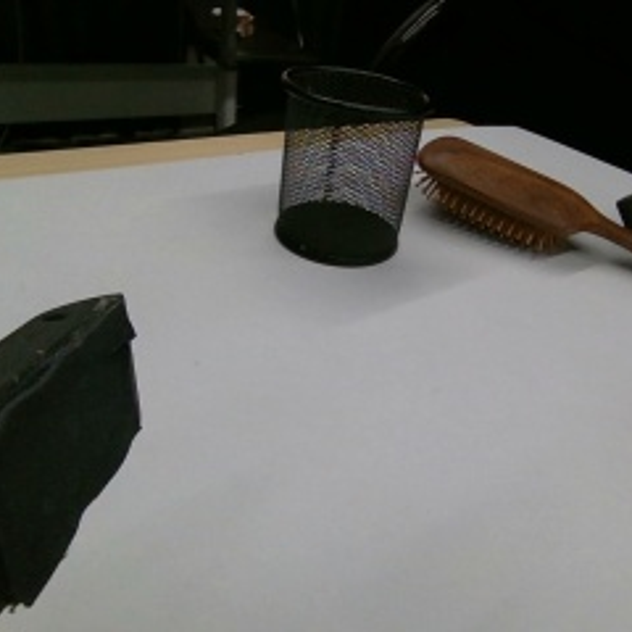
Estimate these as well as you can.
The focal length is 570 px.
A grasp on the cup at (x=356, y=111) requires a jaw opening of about 8 cm.
